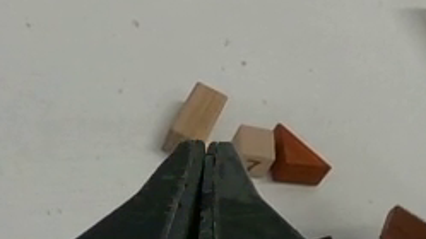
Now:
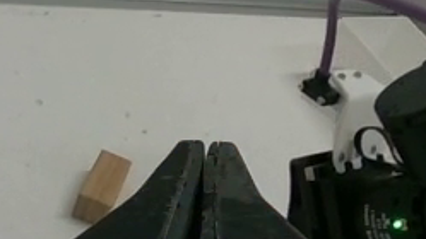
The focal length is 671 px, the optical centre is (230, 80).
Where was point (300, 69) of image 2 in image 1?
[416, 4]
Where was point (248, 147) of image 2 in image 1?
[354, 89]
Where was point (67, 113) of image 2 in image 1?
[164, 38]
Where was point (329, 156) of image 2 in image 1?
moved
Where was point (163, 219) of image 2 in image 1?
on the gripper
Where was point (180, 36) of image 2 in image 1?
out of view
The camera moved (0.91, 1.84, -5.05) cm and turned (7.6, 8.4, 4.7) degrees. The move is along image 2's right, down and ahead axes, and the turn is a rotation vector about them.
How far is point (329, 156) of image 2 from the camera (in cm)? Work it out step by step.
In image 1: it moved, so can't triangulate
Estimated depth ~ 45.5 cm
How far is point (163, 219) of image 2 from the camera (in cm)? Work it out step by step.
In image 1: it moves with the camera, so can't triangulate
Estimated depth ~ 9.6 cm
